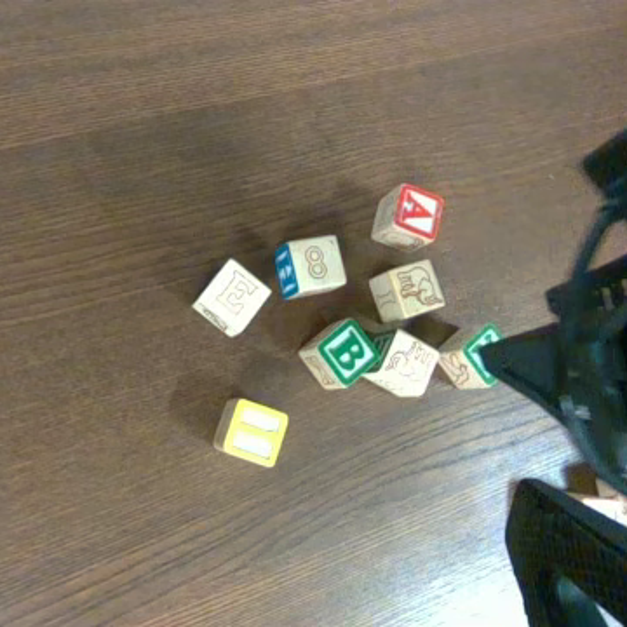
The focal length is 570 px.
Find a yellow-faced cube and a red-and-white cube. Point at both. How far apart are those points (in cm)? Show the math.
Yellow-faced cube: at (251, 431), depth ≈ 30.7 cm
Red-and-white cube: at (410, 215), depth ≈ 35.0 cm
Difference in the image plane ≈ 16.0 cm
Depth difference = 35.0 - 30.7 = 4.3 cm
Distance = √(difference in the image plane² + depth difference²) = √(16.0² + 4.3²) = 16.6 cm
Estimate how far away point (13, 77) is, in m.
0.341
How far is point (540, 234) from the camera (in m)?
0.408
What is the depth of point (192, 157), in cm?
35.8
